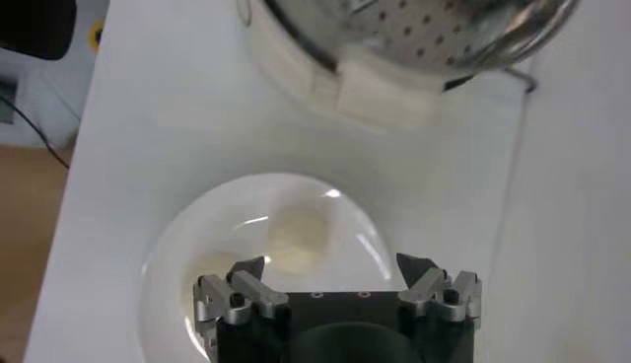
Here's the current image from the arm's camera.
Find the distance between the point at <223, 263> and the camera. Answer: around 39.2 centimeters
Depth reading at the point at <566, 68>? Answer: around 47.5 centimeters
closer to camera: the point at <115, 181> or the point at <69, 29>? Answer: the point at <115, 181>
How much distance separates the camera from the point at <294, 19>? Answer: around 25.3 centimeters
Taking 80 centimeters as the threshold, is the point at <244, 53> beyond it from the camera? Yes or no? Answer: no
